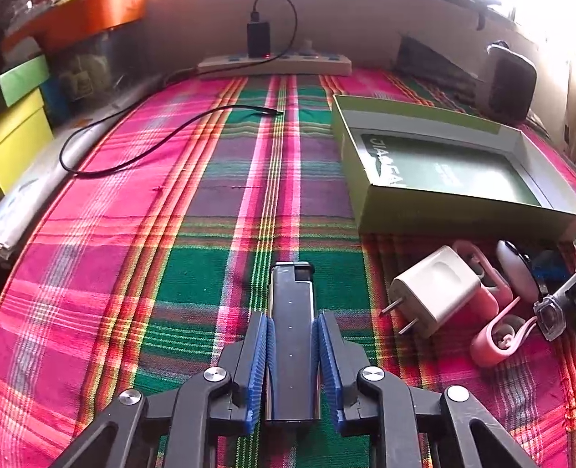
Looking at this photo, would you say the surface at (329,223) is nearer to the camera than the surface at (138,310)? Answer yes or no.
no

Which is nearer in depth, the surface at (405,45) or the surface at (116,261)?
surface at (116,261)

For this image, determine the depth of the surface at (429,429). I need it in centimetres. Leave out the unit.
5.7

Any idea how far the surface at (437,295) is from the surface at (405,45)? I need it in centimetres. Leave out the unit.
55.6

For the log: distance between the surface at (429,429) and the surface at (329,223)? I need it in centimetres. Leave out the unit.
13.3

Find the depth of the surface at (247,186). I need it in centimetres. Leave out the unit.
20.0

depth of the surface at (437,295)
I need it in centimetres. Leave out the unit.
11.7

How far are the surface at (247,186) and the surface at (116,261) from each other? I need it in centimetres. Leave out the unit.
10.5

